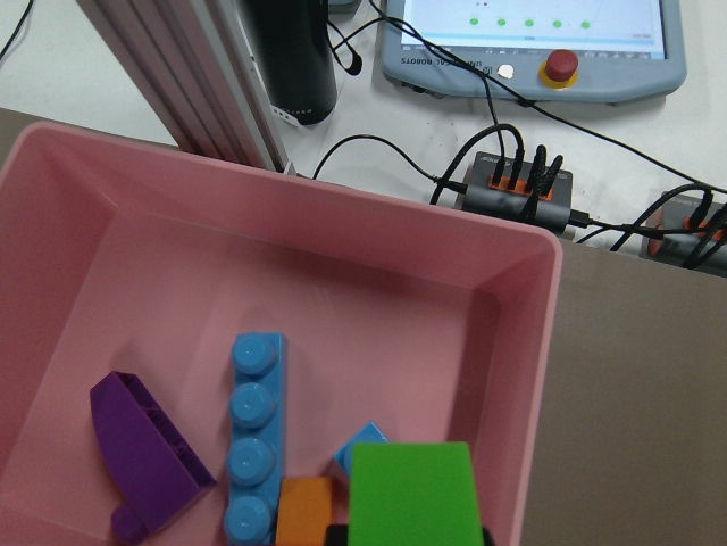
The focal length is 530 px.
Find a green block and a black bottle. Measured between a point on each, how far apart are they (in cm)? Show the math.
Green block: at (412, 489), depth ≈ 14.0 cm
Black bottle: at (286, 31), depth ≈ 42.1 cm
Difference in the image plane ≈ 26.2 cm
Depth difference = 42.1 − 14.0 = 28.1 cm
Total distance = √(difference in the image plane² + depth difference²) = √(26.2² + 28.1²) = 38.4 cm
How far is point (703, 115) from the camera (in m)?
0.530
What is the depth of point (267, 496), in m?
0.319
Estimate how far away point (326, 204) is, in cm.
31.1
